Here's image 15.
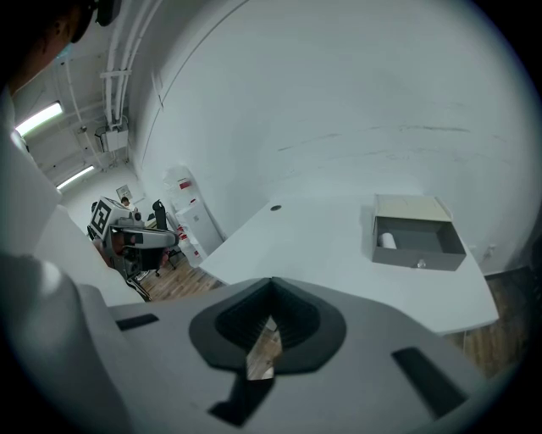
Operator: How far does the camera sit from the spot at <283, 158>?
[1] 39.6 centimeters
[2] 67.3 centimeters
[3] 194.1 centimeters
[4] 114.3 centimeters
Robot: [2]
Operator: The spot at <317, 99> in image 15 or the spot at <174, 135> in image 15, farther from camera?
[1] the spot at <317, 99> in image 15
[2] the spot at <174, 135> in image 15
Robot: [2]
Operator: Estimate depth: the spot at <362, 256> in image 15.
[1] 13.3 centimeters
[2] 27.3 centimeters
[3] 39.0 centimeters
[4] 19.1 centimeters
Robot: [2]
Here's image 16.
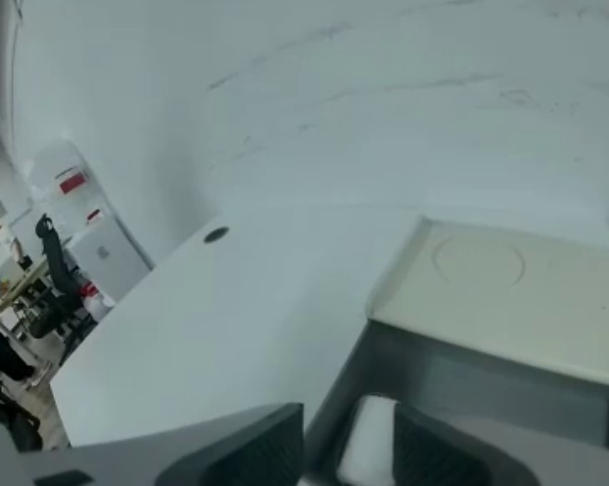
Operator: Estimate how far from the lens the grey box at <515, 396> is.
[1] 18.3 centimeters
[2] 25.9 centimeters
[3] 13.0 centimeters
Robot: [3]
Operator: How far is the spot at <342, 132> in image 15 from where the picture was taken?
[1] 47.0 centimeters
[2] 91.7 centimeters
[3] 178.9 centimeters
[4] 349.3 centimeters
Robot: [1]
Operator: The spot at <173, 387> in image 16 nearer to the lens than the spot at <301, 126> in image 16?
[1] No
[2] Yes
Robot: [2]
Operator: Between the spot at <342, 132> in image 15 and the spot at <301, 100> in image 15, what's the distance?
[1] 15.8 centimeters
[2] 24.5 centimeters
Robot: [2]
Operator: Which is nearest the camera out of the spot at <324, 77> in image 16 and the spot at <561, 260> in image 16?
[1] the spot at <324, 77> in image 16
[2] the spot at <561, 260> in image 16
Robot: [2]
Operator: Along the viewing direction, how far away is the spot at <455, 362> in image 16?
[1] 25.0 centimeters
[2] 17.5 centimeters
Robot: [2]
